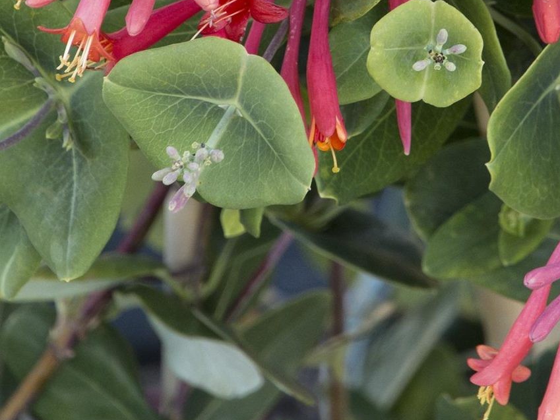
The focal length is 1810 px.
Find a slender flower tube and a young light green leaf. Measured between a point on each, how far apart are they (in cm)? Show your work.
Slender flower tube: pixel (324, 70), depth ≈ 34.1 cm
Young light green leaf: pixel (200, 105), depth ≈ 33.7 cm
Gap across the image ≈ 2.4 cm
Depth gap = 34.1 - 33.7 = 0.4 cm
Distance = √(gap across the image² + depth gap²) = √(2.4² + 0.4²) = 2.4 cm
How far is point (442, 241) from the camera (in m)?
0.41
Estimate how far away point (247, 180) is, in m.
0.33
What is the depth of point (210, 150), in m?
0.33
